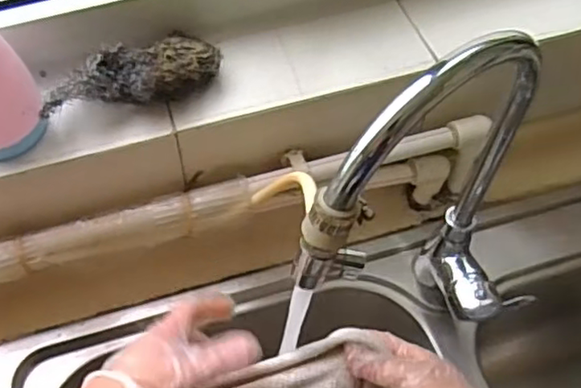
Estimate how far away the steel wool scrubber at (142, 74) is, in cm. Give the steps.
Endpoints: (46, 94), (222, 57)
True size: about 15.9 cm
Size in the image = sqrt((222 - 46)^2 + (94 - 57)^2) = 180 px
Focal length: about 620 px
Depth = focal length * true size / size in the image = 620 * 15.9 / 180 = 54.8 cm
